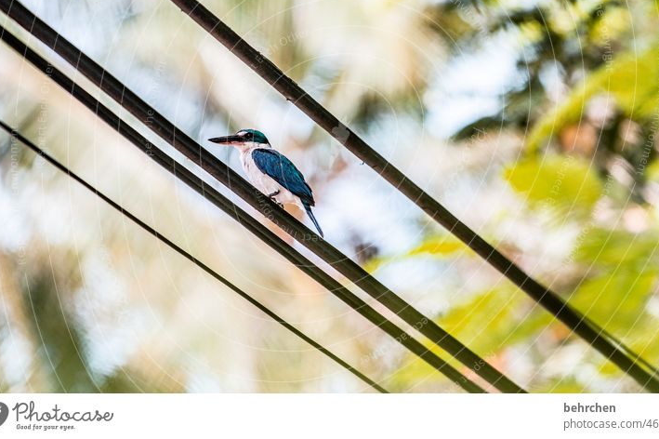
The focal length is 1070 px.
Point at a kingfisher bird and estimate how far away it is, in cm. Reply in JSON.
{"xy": [270, 171], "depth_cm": 148.4}
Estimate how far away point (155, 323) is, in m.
1.505
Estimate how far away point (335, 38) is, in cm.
156.5
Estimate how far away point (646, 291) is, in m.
1.465
